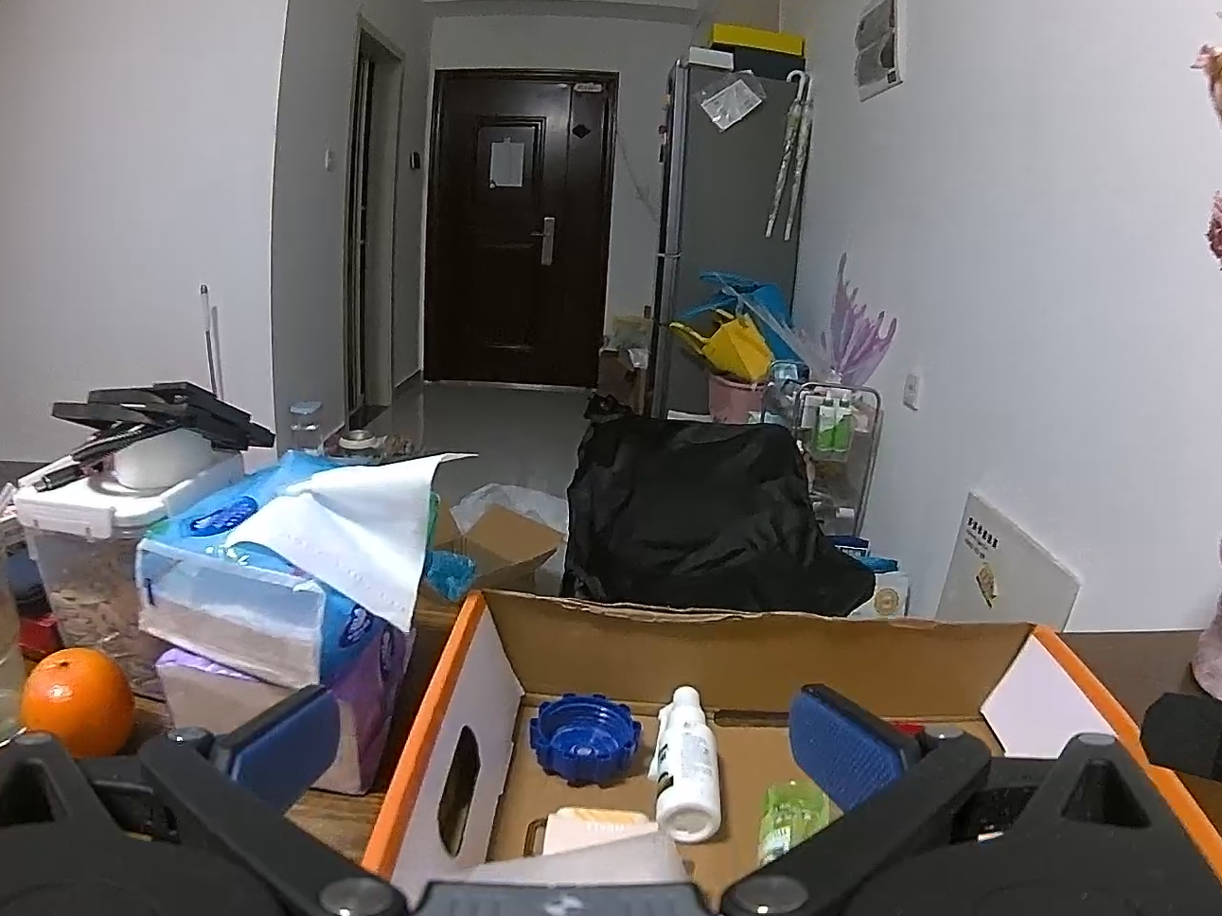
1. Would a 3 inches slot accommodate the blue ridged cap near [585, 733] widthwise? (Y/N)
Y
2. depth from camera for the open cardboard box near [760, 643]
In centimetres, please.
Approx. 36.6 centimetres
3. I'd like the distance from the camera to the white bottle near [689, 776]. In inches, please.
Approx. 11.8 inches
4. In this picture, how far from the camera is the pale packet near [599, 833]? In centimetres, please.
Approx. 25.4 centimetres
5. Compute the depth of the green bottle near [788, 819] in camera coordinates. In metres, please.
Approx. 0.271 metres
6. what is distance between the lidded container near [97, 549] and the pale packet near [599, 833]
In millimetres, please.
Approx. 285 millimetres
